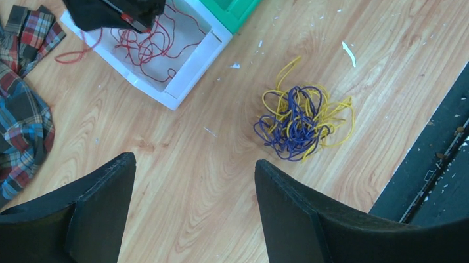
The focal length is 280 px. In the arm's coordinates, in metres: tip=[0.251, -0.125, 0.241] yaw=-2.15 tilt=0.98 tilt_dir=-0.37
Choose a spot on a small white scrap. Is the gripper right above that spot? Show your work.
Small white scrap: at (346, 48)
Where the gripper would land: (248, 154)
Offset right in the image ≈ 0.117 m
Offset up in the image ≈ 0.130 m
Image right, in the arm's axes = (cos(yaw), sin(yaw)) = (cos(-2.15), sin(-2.15)) = (-0.547, -0.837)
Image up, in the arm's axes = (-sin(yaw), cos(yaw)) = (0.837, -0.547)
Move = offset right × image right + offset up × image up = 0.117 × (-0.547, -0.837) + 0.130 × (0.837, -0.547) = (0.045, -0.169) m
Target = tip + move = (0.251, -0.125) + (0.045, -0.169) = (0.296, -0.294) m
Length of the move = √(0.045² + (-0.169)²) = 0.175 m
Lined up (within 0.02 m)? 0.175 ≥ 0.02, so no
